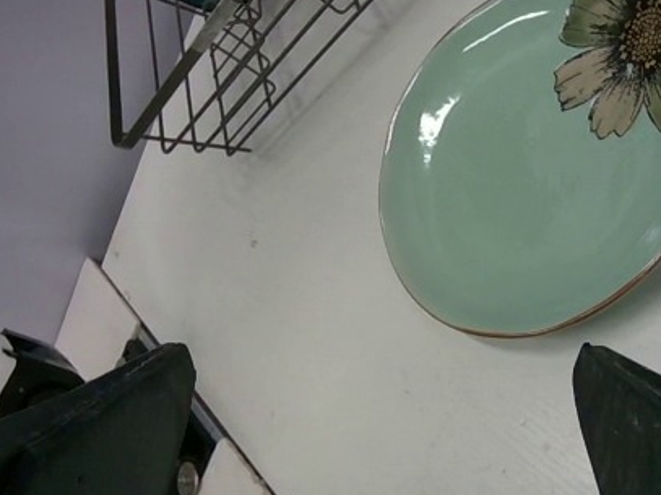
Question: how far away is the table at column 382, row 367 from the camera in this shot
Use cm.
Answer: 39.3 centimetres

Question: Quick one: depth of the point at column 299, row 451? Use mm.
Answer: 433 millimetres

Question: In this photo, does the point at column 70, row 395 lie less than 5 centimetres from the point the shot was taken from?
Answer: no

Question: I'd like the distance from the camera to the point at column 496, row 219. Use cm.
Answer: 35.0 centimetres

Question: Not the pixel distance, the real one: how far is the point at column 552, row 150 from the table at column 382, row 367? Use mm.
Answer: 164 millimetres

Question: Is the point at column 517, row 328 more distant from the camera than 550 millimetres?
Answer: no

